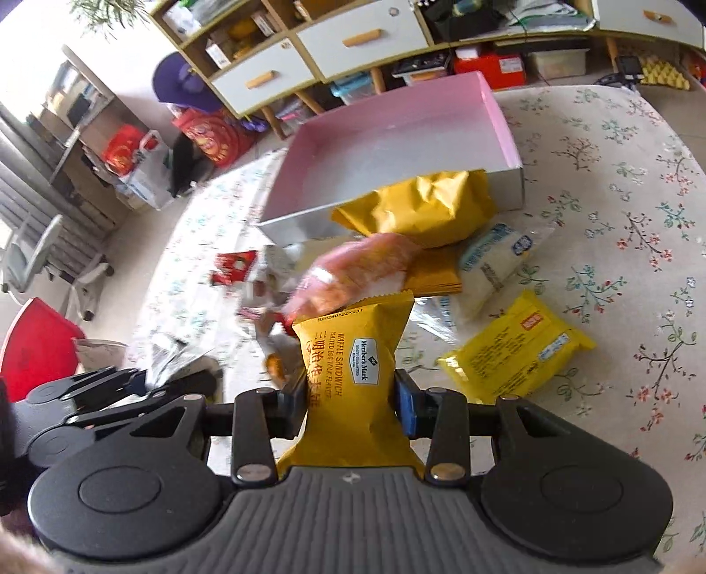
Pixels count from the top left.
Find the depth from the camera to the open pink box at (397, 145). about 13.2 inches
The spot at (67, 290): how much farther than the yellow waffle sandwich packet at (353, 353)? about 54.6 inches
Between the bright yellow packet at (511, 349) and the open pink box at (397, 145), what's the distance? about 10.4 inches
